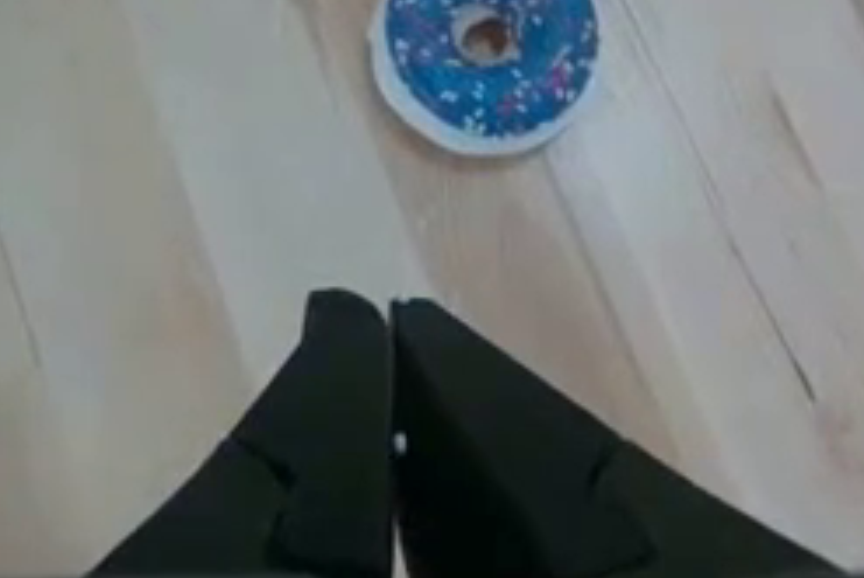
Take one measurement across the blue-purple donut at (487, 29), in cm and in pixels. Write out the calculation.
Actual size ≈ 4.7 cm
Opposite edges: (372, 42), (596, 42)
Size in the image = 596 − 372 = 224 px
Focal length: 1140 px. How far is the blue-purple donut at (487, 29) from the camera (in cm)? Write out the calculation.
Depth = focal length × actual size ÷ size in the image = 1140 × 4.7 ÷ 224 = 23.9 cm
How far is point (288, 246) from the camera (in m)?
0.254
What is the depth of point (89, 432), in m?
0.250
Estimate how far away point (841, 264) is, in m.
0.243
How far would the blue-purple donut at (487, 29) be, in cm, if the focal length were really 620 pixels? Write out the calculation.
Depth = focal length × actual size ÷ size in the image = 620 × 4.7 ÷ 224 = 13.0 cm
